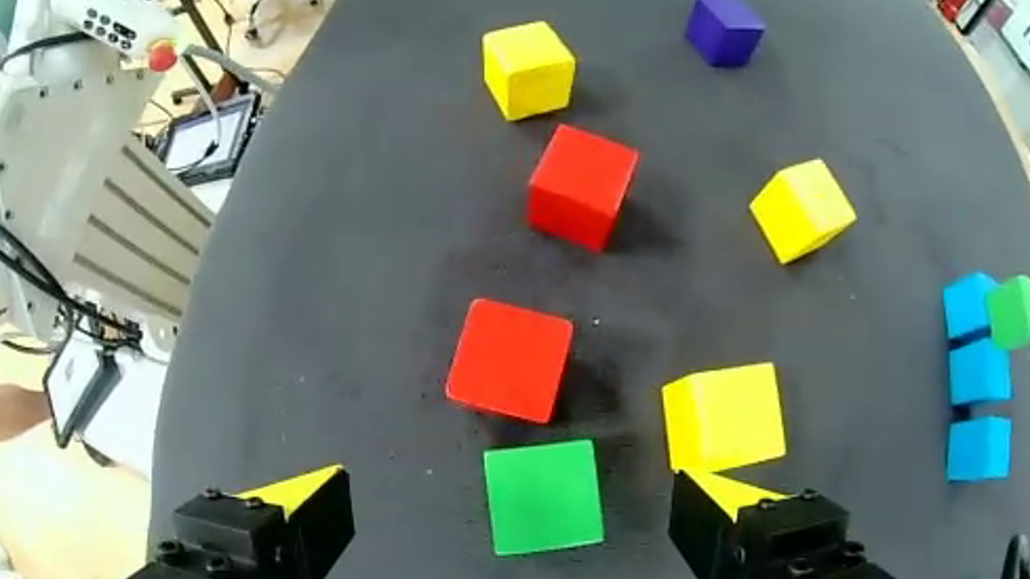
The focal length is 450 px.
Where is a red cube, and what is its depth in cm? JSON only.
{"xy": [510, 361], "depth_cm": 12.1}
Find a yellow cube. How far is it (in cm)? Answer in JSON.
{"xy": [723, 415], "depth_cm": 11.8}
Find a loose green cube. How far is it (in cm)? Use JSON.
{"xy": [544, 497], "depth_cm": 11.1}
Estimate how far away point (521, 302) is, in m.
0.159
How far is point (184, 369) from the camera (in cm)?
14.8
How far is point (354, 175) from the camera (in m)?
0.174
